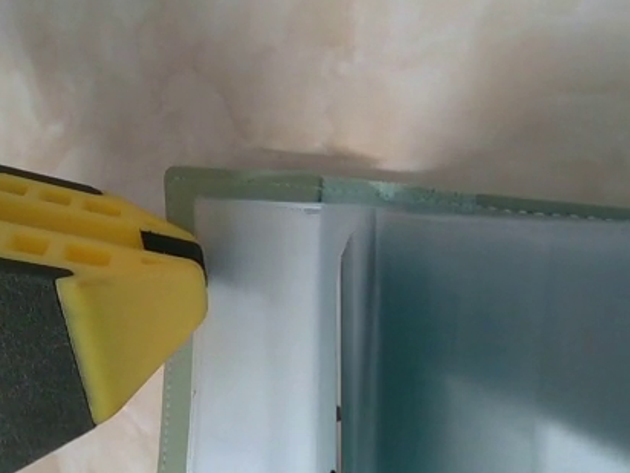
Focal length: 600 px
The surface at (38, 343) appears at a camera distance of 12 cm.
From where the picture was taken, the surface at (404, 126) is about 13 cm away.
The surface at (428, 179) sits 13 cm from the camera.
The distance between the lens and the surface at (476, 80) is 12 cm.
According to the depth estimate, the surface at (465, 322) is 12 cm from the camera.
